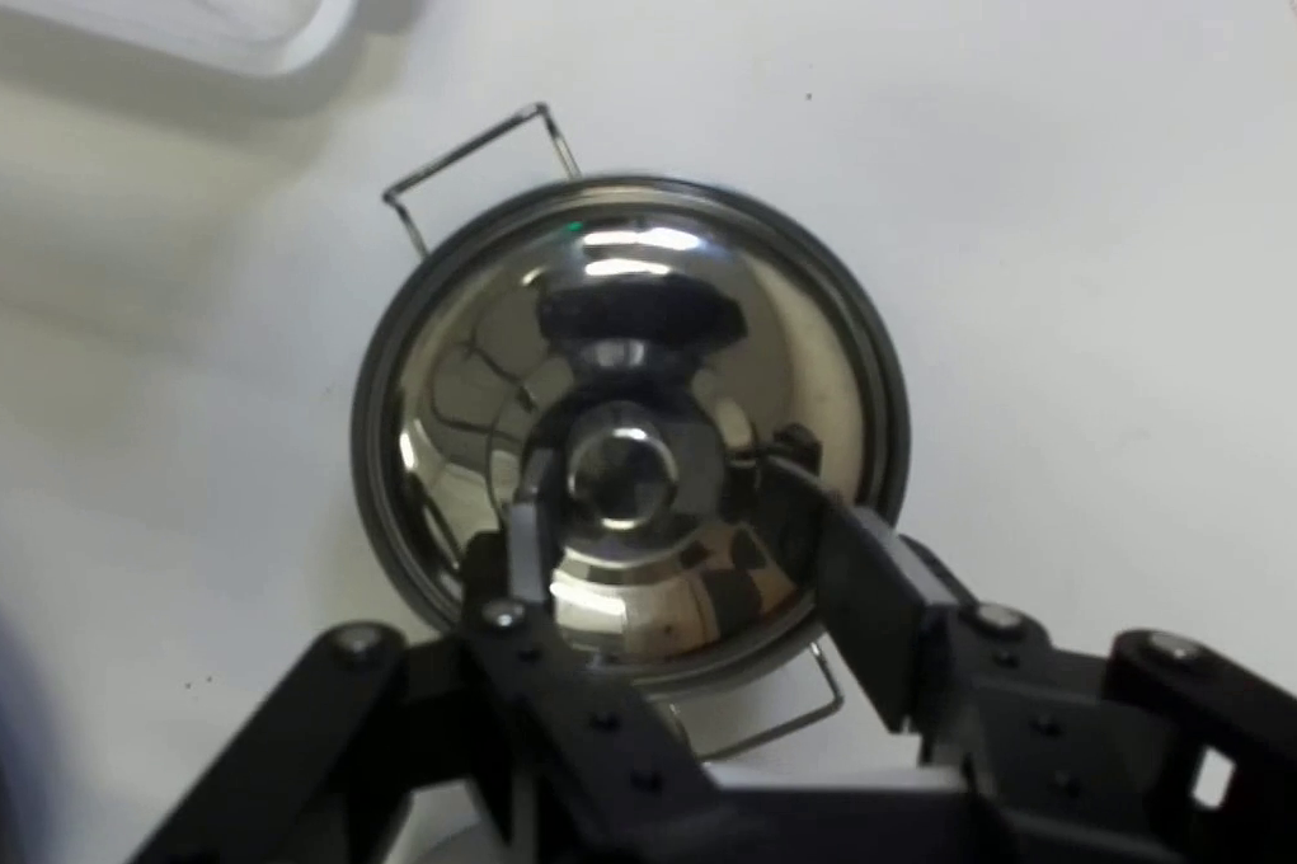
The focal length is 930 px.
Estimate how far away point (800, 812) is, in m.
0.09
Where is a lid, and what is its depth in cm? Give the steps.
Location: (633, 328)
Endpoints: (373, 342), (895, 507)
Apparent span = √((895 − 373)² + (507 − 342)²) = 547 px
Real span ≈ 10.6 cm
Depth = focal length × real span ÷ apparent span = 930 × 10.6 ÷ 547 = 18.0 cm
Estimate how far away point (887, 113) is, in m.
0.18
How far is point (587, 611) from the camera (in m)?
0.19
